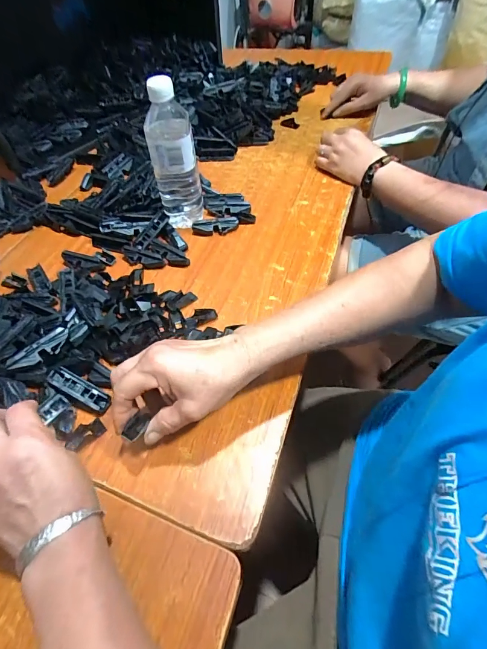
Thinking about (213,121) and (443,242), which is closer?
(443,242)

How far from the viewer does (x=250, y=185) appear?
63.2 cm

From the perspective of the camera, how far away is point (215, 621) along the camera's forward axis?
0.970ft

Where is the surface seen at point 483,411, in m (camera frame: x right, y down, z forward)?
(0.140, 0.049, 0.223)

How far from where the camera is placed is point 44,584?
0.23 meters

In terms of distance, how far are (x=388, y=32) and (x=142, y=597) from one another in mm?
2771

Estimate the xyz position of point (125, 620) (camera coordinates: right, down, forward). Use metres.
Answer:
(-0.075, 0.184, 0.232)

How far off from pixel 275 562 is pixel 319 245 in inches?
27.69

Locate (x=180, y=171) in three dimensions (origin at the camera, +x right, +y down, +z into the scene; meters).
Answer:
(-0.093, -0.222, 0.489)

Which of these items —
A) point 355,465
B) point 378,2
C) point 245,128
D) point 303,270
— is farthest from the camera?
point 378,2

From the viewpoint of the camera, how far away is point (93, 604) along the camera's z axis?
9.15 inches

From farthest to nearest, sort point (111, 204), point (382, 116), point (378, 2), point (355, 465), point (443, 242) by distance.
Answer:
point (378, 2) → point (382, 116) → point (111, 204) → point (355, 465) → point (443, 242)

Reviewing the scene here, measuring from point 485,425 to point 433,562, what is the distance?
0.09m

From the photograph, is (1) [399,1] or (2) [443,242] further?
(1) [399,1]

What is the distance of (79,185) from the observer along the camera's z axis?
2.146ft

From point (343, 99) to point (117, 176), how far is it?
0.51 m

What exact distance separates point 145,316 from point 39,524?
0.25m

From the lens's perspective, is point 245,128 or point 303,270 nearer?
point 303,270

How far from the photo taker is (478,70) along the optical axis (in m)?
0.74

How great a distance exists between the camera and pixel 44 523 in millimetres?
259

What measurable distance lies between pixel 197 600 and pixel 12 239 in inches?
23.38

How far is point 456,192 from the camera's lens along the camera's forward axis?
1.635 feet

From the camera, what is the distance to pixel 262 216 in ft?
1.90
